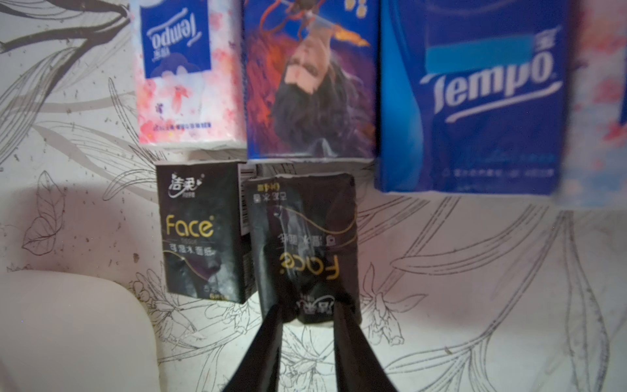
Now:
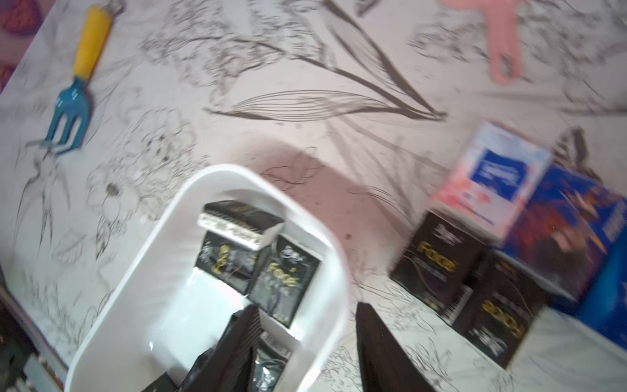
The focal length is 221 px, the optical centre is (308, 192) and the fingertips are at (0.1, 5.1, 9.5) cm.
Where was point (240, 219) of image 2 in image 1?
out of view
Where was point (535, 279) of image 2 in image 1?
[308, 167]
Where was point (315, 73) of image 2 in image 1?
out of view
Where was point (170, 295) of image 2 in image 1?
out of view
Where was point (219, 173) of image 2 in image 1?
out of view
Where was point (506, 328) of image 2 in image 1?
[316, 277]
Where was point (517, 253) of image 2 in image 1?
[264, 147]
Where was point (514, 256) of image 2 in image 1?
[263, 154]
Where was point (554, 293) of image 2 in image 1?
[342, 169]
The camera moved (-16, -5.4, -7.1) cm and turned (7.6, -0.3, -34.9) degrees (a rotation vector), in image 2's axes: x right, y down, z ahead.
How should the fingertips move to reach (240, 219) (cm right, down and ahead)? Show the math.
Match in image 1: out of view, so can't triangulate
Depth ≈ 19.8 cm
Right of the camera = (x − centre x) × depth / focal length = (240 − 308) × 19.8 / 221 = -6.1 cm
Down from the camera = (y − centre y) × depth / focal length = (219 − 192) × 19.8 / 221 = 2.4 cm
From the fingertips = (right, down, depth) − fingertips = (-6.1, 2.4, 19.8) − (0.1, 5.1, 9.5) = (-6.2, -2.7, 10.3) cm
Between the fingers? no
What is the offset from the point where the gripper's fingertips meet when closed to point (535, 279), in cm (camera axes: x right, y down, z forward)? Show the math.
Match in image 1: (308, 167)
Lens distortion: small
With the camera's turn undone = (308, 167) rotated by (-7.6, 0.3, 34.9) degrees = (315, 199)
Disparity in x = 315 − 535 = -220 px
Pixels from centre = 315 − 308 = 7 px
Depth = (focal length × move right − pixels from centre × move ahead) / disparity = (221 × (-16) − 7 × (-7.1)) / (-220) = (-3536 − (-49.7)) / (-220) = -3486.3 / (-220) = 15.8 cm
Right of the camera ≈ 16.3 cm
Down from the camera ≈ 5.9 cm
From the fingertips = (right, down, depth) − fingertips = (16.3, 5.9, 15.8) − (0.1, 5.1, 9.5) = (16.2, 0.8, 6.3) cm
Between the fingers? no
